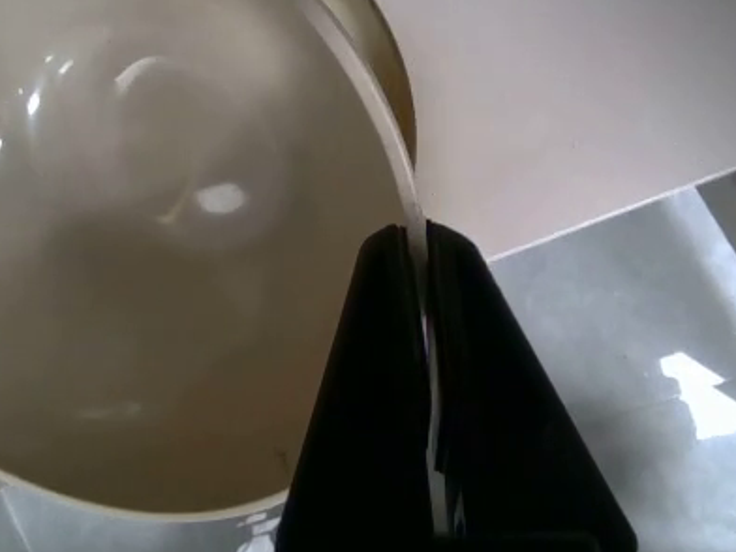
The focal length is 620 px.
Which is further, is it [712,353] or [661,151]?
[712,353]

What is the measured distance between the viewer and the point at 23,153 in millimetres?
177

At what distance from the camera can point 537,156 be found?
22.5 centimetres

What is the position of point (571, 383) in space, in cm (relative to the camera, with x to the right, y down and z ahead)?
(20.5, 10.9, 61.8)

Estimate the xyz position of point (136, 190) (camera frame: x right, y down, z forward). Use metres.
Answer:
(-0.070, -0.026, 0.185)

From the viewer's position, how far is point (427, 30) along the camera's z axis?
222mm

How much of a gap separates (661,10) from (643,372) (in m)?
0.473

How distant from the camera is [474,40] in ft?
0.719

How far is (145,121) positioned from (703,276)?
0.555 metres

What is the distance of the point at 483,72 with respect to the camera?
0.725 ft

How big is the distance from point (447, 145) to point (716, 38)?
97 mm

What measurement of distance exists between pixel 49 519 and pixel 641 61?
33.69 inches

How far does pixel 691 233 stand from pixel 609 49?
16.59 inches

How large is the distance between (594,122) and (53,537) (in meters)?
0.835

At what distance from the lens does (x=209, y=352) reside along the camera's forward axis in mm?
183

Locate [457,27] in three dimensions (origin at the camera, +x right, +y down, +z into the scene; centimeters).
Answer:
(3.2, -9.1, 21.9)

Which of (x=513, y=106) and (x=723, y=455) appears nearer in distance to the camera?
(x=513, y=106)

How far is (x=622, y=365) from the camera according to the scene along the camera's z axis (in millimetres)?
605

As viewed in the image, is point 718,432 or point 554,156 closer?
point 554,156

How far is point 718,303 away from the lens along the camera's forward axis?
0.580 m

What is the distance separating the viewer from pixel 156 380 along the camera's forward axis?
18.2cm
